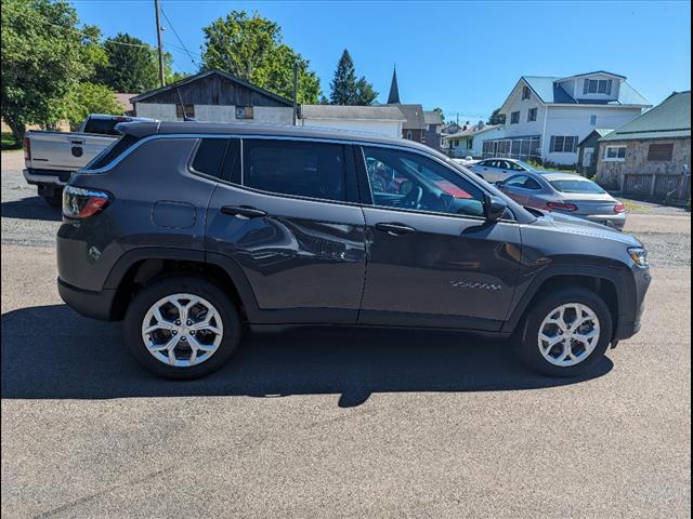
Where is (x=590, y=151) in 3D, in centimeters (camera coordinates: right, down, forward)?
(1853, -818, 3484)

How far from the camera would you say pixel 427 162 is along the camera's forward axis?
365cm

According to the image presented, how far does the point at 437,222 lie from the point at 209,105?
2810cm

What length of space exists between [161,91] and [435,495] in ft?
95.6

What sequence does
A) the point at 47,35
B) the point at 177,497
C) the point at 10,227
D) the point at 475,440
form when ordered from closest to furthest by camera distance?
the point at 177,497 < the point at 475,440 < the point at 10,227 < the point at 47,35

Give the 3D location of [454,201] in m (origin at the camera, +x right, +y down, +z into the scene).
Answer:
(0.85, -0.46, 3.61)

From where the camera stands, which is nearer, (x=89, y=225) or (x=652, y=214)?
(x=89, y=225)

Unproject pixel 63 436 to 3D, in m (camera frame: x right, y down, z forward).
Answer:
(-1.71, 1.07, 2.77)

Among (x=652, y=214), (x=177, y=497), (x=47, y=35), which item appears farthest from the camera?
(x=47, y=35)

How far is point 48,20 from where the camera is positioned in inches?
1309

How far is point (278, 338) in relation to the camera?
432 cm

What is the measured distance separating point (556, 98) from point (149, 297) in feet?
143

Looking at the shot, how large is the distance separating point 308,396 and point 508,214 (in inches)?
81.9

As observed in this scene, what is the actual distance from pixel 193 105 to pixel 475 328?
94.9ft

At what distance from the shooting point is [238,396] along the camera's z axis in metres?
3.31

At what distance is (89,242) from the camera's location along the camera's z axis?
10.8 feet

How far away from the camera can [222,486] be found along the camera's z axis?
8.05 ft

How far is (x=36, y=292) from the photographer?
523 cm

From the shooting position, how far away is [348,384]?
140 inches

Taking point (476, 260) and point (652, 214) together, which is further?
point (652, 214)

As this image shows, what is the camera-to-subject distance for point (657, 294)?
6.52 meters

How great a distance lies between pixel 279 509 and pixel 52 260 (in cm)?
586

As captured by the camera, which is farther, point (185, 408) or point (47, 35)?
point (47, 35)
